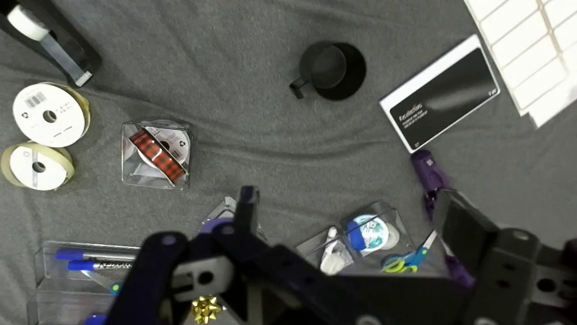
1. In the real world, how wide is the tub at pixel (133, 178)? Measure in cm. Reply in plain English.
Approximately 11.6 cm.
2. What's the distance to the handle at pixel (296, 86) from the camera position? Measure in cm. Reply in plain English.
Close to 53.8 cm.
